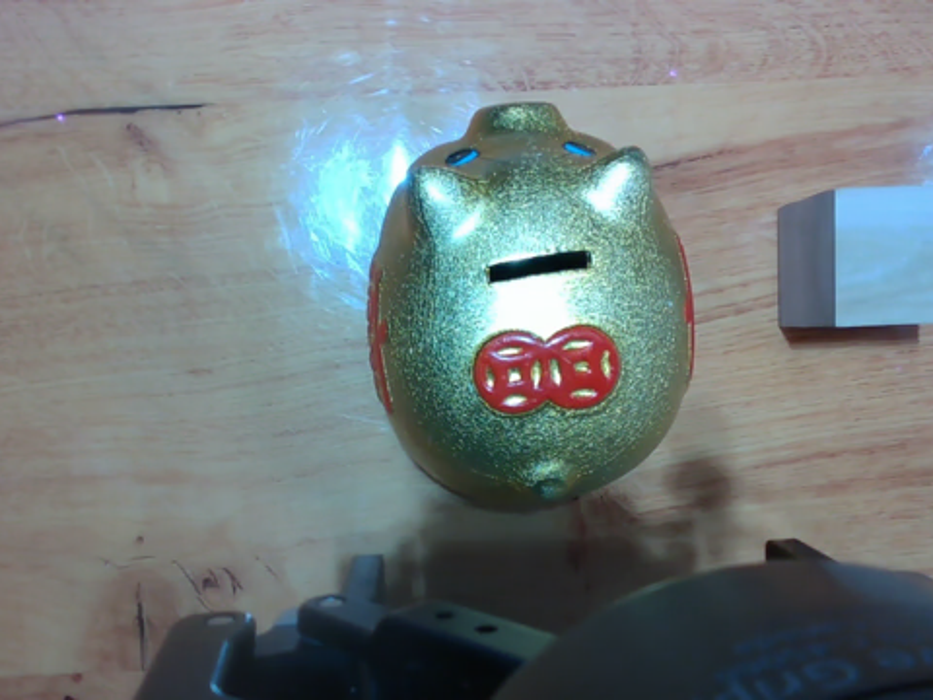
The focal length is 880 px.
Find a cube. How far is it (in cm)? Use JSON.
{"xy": [881, 257], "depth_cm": 36.5}
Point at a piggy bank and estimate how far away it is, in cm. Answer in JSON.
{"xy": [531, 333], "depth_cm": 30.3}
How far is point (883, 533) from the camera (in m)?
0.429
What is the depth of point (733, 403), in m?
0.426
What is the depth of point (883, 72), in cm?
41.5
